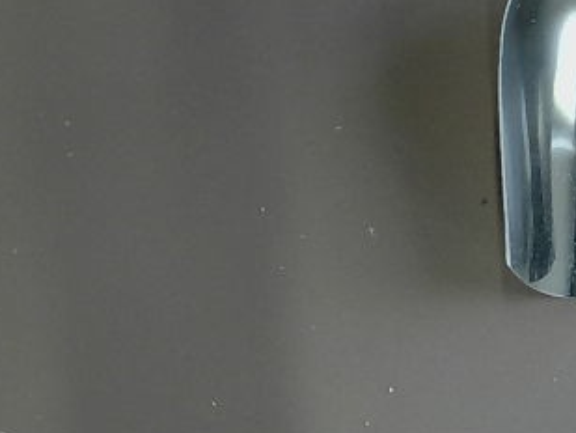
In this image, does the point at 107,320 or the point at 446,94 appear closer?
the point at 446,94

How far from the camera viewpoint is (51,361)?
0.36 metres

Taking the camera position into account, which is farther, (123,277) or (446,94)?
(123,277)

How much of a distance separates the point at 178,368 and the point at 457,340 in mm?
111

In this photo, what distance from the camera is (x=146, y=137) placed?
0.35m

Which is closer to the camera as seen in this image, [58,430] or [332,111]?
[332,111]

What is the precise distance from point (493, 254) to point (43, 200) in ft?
0.58

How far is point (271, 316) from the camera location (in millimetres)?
344

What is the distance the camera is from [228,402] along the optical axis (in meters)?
0.35

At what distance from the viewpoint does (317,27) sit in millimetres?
334

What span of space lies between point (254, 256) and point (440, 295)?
75mm

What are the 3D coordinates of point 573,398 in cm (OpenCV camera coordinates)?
(11.2, 7.2, 33.0)

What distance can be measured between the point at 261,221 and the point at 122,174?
0.188 feet

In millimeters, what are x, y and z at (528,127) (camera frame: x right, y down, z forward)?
(88, -33, 308)

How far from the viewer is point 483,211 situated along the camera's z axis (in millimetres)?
331

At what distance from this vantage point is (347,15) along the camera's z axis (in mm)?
332

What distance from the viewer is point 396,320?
13.30 inches

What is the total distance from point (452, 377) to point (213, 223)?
0.11 meters

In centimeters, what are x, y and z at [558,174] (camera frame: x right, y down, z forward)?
(10.0, -1.6, 31.0)

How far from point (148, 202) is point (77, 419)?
0.09 meters

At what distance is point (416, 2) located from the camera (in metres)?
0.33
